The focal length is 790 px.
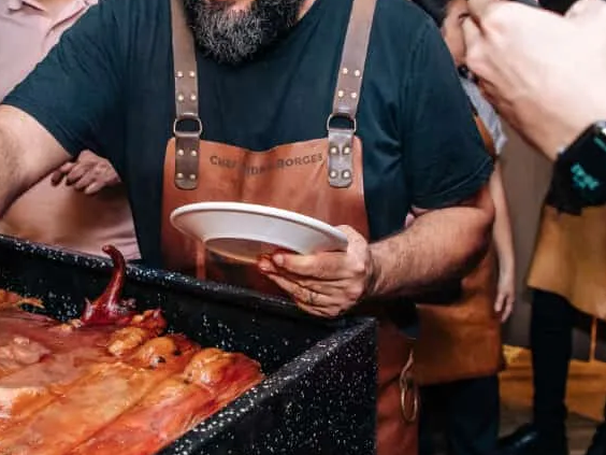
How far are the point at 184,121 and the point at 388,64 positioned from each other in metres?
0.42

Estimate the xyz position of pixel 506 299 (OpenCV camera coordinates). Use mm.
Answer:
(735, 256, 2938)

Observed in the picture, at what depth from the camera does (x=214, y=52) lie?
1.55 m

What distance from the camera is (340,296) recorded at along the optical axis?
3.97ft

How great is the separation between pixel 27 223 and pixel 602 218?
7.05 ft

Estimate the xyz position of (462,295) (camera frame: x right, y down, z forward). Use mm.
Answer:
(558, 234, 2837)

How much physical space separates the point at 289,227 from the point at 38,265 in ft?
2.34

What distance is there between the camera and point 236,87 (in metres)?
1.57

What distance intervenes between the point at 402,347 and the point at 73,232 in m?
1.31

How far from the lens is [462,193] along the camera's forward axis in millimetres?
1612

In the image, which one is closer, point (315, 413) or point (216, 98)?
point (315, 413)

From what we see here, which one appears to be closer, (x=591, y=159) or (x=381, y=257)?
(x=591, y=159)

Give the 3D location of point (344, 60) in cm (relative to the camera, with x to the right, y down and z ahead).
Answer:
(8, -33, 153)

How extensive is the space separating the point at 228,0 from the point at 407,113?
417 mm

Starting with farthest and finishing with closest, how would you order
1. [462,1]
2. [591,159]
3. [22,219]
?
[462,1], [22,219], [591,159]

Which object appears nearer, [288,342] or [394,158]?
[288,342]

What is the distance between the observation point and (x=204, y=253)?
160 centimetres

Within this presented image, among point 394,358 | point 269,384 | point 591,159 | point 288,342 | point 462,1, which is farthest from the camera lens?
point 462,1

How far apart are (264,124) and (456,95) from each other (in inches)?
15.5

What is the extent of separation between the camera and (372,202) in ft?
5.17

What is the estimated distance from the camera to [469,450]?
121 inches

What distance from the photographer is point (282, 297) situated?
1344mm

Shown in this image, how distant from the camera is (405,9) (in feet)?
5.28
